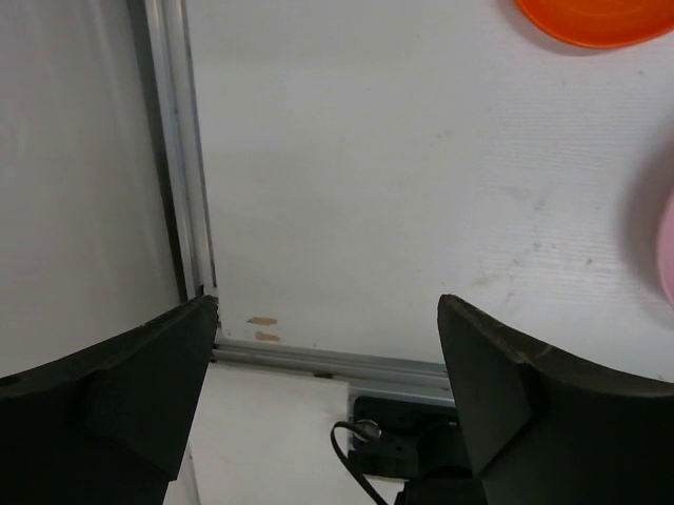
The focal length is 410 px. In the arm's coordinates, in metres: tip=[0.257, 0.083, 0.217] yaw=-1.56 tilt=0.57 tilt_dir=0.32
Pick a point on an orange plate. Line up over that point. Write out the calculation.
Orange plate: at (586, 23)
Where the gripper would land: (381, 193)
Offset right in the image ≈ 0.130 m
Offset up in the image ≈ 0.117 m
Image right, in the arm's axes = (cos(yaw), sin(yaw)) = (cos(-1.56), sin(-1.56)) = (0.011, -1.000)
Image up, in the arm's axes = (-sin(yaw), cos(yaw)) = (1.000, 0.011)
Move = offset right * image right + offset up * image up = 0.130 * (0.011, -1.000) + 0.117 * (1.000, 0.011) = (0.118, -0.129) m
Target = tip + move = (0.257, 0.083) + (0.118, -0.129) = (0.375, -0.046) m
Length of the move = sqrt(0.118^2 + (-0.129)^2) = 0.175 m
Already lined up (within 0.02 m)? 0.175 >= 0.02, so no
